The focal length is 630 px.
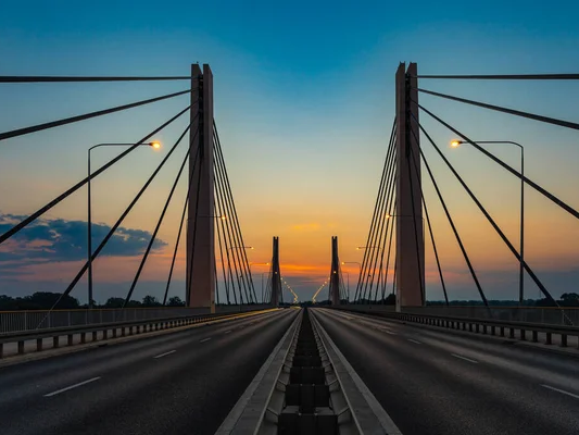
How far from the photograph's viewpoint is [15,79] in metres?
16.8

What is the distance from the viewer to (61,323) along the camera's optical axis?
2188cm

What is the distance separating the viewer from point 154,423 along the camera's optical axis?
8243 mm

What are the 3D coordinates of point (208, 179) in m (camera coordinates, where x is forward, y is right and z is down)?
(46.83, -6.03, -2.78)

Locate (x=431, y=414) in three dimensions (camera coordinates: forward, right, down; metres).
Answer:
(8.91, 2.02, 2.80)

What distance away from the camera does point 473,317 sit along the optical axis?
32.0m

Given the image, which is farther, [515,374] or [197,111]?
[197,111]

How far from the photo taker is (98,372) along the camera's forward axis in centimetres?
1422

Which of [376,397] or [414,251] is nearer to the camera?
[376,397]

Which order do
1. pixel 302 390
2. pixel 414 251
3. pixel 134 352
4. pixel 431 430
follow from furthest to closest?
pixel 414 251, pixel 134 352, pixel 302 390, pixel 431 430

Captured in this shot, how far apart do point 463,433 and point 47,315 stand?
16437mm

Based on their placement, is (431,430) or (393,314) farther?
(393,314)

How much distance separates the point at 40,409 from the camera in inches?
372

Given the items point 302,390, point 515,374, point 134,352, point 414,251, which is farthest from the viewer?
point 414,251

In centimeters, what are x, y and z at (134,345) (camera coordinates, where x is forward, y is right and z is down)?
(2362, -579, 476)

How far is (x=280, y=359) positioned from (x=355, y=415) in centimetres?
723

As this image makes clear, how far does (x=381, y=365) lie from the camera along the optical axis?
51.9ft

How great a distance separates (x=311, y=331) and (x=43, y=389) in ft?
53.9

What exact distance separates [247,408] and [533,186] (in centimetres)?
1689

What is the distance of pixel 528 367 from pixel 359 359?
448 cm

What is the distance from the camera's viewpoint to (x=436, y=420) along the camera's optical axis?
8498 millimetres

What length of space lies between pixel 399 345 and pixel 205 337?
9279 mm

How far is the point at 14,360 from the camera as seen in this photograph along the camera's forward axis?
1671 cm
